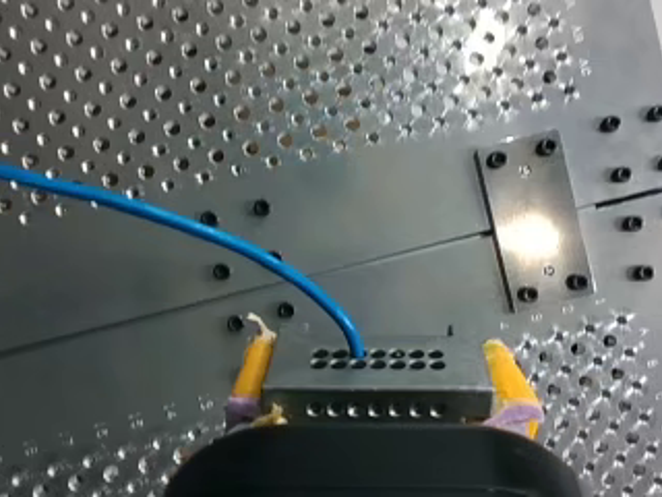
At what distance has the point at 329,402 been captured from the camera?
0.111 m

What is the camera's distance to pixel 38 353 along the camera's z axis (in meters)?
0.360

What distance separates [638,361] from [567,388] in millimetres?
46

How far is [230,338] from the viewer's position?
0.362 meters

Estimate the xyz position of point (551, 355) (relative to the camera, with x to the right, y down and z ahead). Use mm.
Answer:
(132, 64, 363)

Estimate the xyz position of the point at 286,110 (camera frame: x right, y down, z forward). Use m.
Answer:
(-0.025, -0.079, 0.363)

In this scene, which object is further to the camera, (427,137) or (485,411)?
(427,137)

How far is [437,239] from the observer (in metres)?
0.364

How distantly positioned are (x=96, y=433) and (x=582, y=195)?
31.3 centimetres

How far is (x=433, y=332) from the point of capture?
0.363 meters

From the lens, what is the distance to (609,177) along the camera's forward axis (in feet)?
1.197

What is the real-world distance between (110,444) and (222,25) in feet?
0.805

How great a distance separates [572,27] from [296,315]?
0.234 meters

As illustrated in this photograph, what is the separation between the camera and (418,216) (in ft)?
1.192

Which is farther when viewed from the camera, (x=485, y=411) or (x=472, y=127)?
(x=472, y=127)

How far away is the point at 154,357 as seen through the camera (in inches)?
14.21

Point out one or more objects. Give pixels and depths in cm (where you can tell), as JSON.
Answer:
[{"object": "blue cable", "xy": [139, 214]}, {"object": "grey connector block", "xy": [379, 373], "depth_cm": 11.2}]
